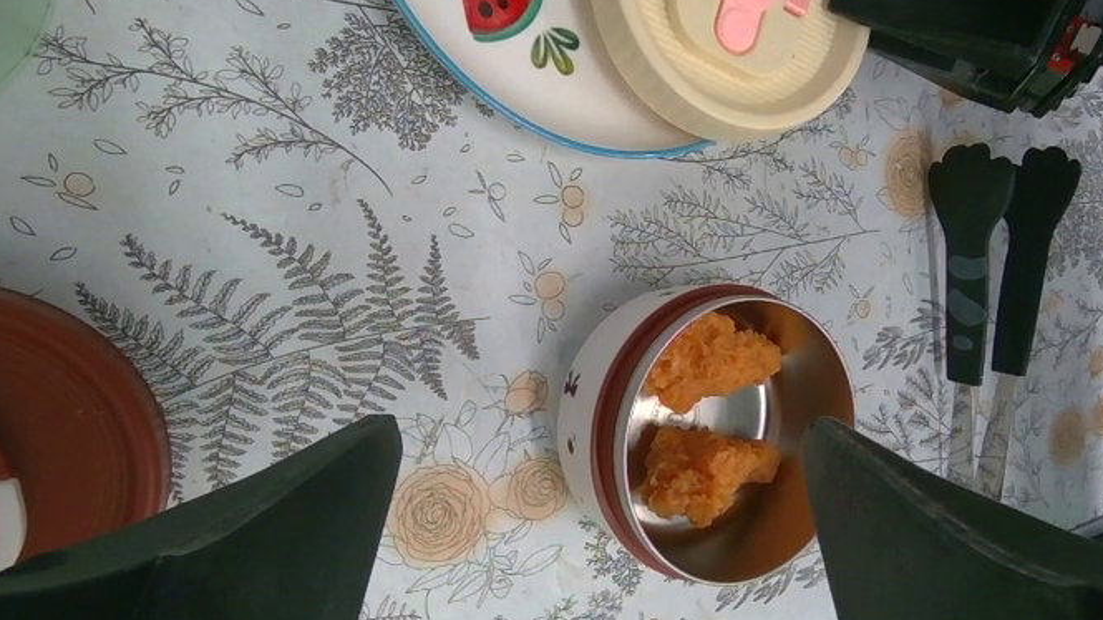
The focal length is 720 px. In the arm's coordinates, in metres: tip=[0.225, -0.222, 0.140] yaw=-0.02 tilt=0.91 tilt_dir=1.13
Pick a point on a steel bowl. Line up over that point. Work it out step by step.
Steel bowl: at (733, 552)
Spot straight below the gripper: (438, 369)
Error right in the image: about 0.111 m
Error up in the image: about -0.078 m
Image right, in the arm's axes = (cos(yaw), sin(yaw)) = (cos(-0.02), sin(-0.02)) = (1.000, -0.020)
Image up, in the arm's axes = (-sin(yaw), cos(yaw)) = (0.020, 1.000)
Move = error right * image right + error up * image up = 0.111 * (1.000, -0.020) + (-0.078) * (0.020, 1.000) = (0.109, -0.080) m
New position = tip + move = (0.225, -0.222) + (0.109, -0.080) = (0.334, -0.302) m
Length of the move = sqrt(0.109^2 + (-0.080)^2) = 0.135 m
Lined up to begin with (within 0.02 m)? 0.135 >= 0.02, so no
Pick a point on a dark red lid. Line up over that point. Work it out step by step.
Dark red lid: at (38, 398)
Spot straight below the gripper: (438, 369)
Error right in the image: about -0.118 m
Error up in the image: about -0.002 m
Image right, in the arm's axes = (cos(yaw), sin(yaw)) = (cos(-0.02), sin(-0.02)) = (1.000, -0.020)
Image up, in the arm's axes = (-sin(yaw), cos(yaw)) = (0.020, 1.000)
Move = error right * image right + error up * image up = -0.118 * (1.000, -0.020) + (-0.002) * (0.020, 1.000) = (-0.118, 0.000) m
New position = tip + move = (0.225, -0.222) + (-0.118, 0.000) = (0.107, -0.222) m
Length of the move = sqrt((-0.118)^2 + 0.000^2) = 0.118 m
Lined up to begin with (within 0.02 m)? 0.118 >= 0.02, so no
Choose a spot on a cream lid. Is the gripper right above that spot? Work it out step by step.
Cream lid: at (733, 50)
Spot straight below the gripper: (438, 369)
Error right in the image: about 0.099 m
Error up in the image: about 0.119 m
Image right, in the arm's axes = (cos(yaw), sin(yaw)) = (cos(-0.02), sin(-0.02)) = (1.000, -0.020)
Image up, in the arm's axes = (-sin(yaw), cos(yaw)) = (0.020, 1.000)
Move = error right * image right + error up * image up = 0.099 * (1.000, -0.020) + 0.119 * (0.020, 1.000) = (0.101, 0.117) m
New position = tip + move = (0.225, -0.222) + (0.101, 0.117) = (0.326, -0.105) m
Length of the move = sqrt(0.101^2 + 0.117^2) = 0.155 m
Lined up (within 0.02 m)? 0.155 >= 0.02, so no
